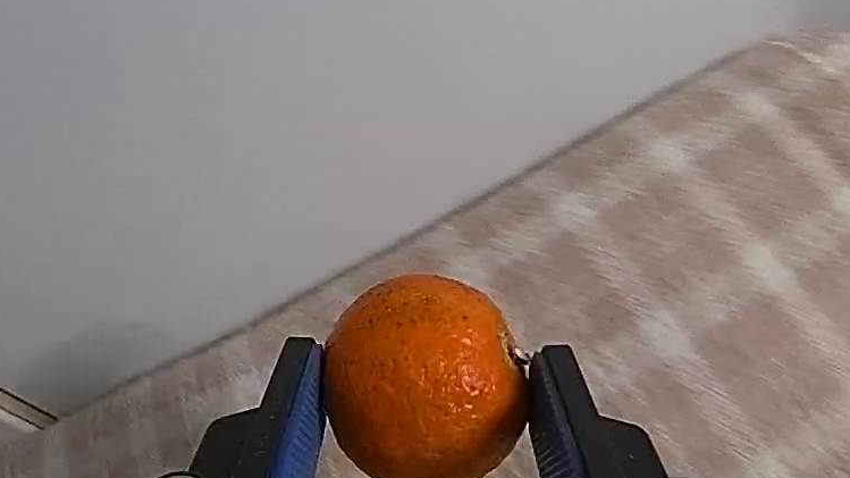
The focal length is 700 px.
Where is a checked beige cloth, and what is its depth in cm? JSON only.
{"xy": [777, 269], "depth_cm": 18.8}
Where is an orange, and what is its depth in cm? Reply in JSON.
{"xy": [425, 377], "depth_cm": 10.6}
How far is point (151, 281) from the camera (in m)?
0.20
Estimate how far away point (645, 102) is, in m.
0.25
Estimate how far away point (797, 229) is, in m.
0.19
